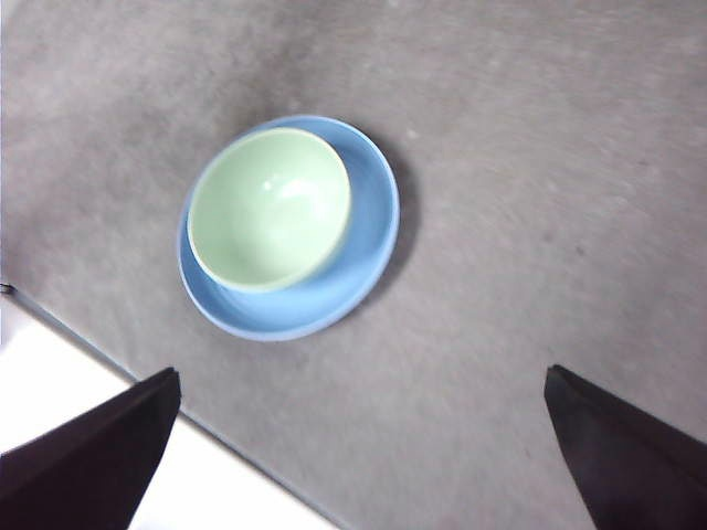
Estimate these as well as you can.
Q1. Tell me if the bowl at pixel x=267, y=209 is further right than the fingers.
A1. no

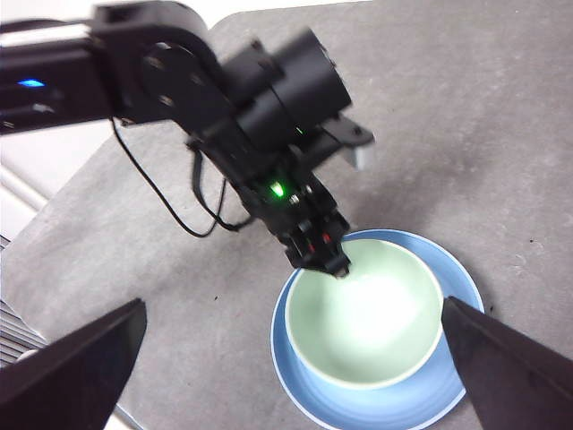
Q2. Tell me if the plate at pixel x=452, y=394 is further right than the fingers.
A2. yes

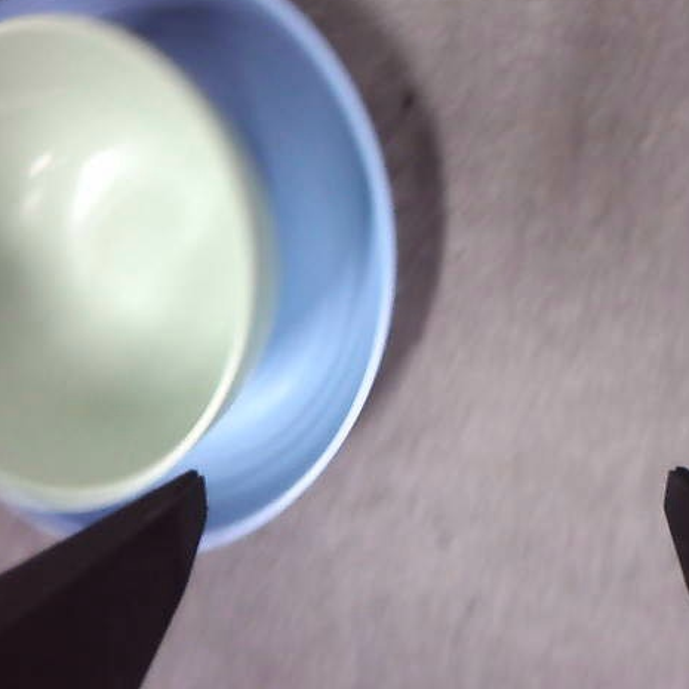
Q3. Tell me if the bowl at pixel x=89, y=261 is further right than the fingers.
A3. no

